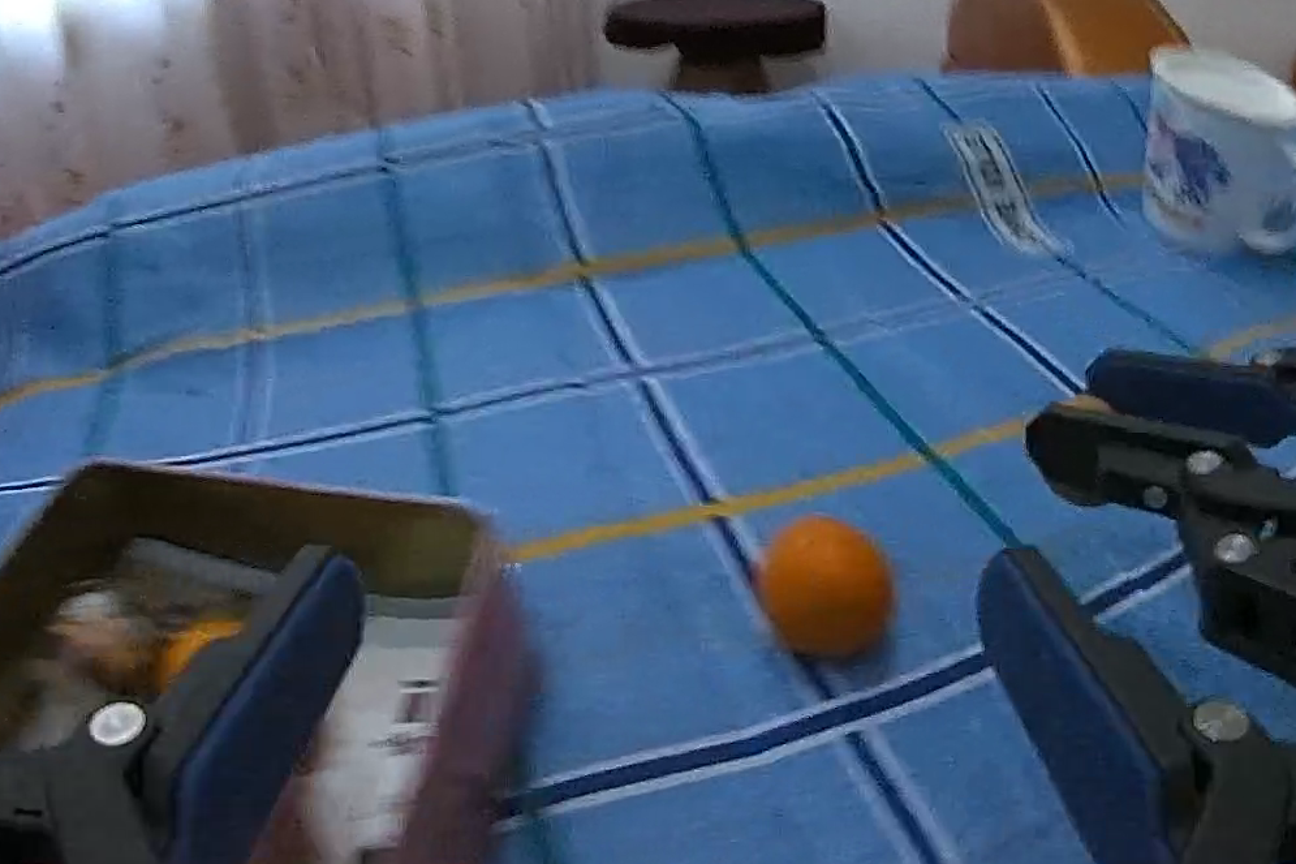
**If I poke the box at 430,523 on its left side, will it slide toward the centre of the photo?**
yes

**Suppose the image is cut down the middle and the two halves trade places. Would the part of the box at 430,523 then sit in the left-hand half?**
no

